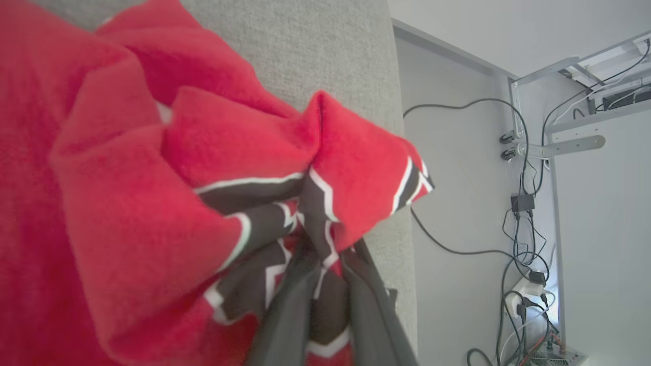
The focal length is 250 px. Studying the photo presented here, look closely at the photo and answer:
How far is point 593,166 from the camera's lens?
710 millimetres

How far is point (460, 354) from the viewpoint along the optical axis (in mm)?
611

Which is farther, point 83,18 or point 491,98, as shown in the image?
point 491,98

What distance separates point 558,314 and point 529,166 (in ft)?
1.677

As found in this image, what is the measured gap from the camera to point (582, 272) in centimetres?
75.1

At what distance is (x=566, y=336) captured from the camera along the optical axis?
2.533 ft

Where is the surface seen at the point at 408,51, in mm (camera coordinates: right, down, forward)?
(227, -353, 667)

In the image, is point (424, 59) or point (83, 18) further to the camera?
point (424, 59)

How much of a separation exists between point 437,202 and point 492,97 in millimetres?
455

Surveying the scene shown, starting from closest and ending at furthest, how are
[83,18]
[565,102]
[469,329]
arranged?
[83,18], [469,329], [565,102]

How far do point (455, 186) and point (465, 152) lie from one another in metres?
0.112

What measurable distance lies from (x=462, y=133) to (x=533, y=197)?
0.368m

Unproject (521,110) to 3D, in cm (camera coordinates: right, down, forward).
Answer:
(67.6, -24.8, 83.7)

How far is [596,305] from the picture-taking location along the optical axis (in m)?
0.702

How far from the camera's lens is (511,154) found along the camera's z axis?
78.0 centimetres

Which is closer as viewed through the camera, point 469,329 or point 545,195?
point 469,329

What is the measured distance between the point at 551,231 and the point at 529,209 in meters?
0.165

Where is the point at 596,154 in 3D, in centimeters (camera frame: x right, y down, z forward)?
(81.3, -8.4, 70.6)

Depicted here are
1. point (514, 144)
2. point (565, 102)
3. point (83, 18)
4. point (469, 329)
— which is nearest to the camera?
point (83, 18)

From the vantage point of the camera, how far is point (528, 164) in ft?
2.765

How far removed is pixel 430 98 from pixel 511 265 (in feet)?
1.840

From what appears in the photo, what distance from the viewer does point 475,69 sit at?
789 mm

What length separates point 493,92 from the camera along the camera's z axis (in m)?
0.814
